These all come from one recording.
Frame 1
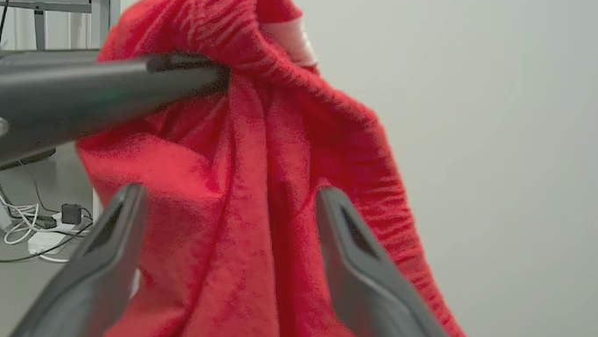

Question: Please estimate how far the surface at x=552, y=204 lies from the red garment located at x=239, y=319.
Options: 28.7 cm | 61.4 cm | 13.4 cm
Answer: 61.4 cm

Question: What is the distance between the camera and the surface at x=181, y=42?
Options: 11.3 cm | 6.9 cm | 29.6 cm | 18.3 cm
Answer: 11.3 cm

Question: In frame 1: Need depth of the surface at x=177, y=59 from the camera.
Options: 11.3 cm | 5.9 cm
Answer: 11.3 cm

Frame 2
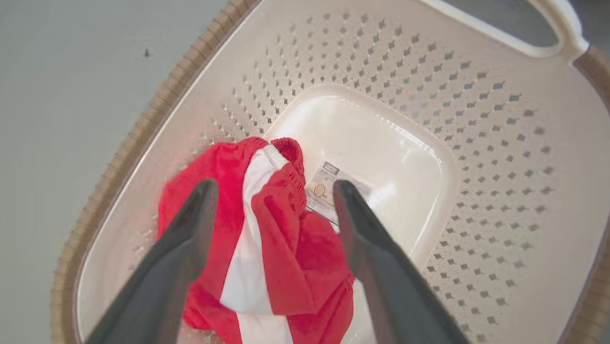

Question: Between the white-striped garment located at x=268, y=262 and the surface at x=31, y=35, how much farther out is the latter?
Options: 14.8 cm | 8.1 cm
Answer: 14.8 cm

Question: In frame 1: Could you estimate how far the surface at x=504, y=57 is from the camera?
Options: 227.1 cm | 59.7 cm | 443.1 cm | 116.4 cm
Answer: 59.7 cm

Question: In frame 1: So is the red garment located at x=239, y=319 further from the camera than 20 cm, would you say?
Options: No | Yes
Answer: No

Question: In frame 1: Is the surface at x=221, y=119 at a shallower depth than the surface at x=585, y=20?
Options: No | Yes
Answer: Yes

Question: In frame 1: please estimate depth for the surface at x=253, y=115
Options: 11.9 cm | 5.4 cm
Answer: 11.9 cm

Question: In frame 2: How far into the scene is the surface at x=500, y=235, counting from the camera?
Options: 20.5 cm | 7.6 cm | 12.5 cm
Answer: 20.5 cm

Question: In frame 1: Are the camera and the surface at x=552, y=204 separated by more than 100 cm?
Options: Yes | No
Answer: No

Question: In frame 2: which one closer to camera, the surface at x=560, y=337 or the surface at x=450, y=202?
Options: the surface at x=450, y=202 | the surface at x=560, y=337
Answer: the surface at x=560, y=337

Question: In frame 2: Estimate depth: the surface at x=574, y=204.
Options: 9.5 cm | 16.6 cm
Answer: 16.6 cm

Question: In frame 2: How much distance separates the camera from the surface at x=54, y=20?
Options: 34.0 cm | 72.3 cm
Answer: 34.0 cm

